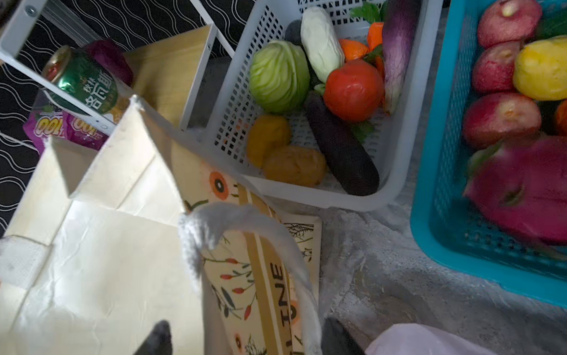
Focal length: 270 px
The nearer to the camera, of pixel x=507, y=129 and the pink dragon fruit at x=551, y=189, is the pink dragon fruit at x=551, y=189.
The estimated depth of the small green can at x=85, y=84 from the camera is 26.4 cm.
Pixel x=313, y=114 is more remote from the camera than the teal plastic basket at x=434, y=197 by 14.4 cm.
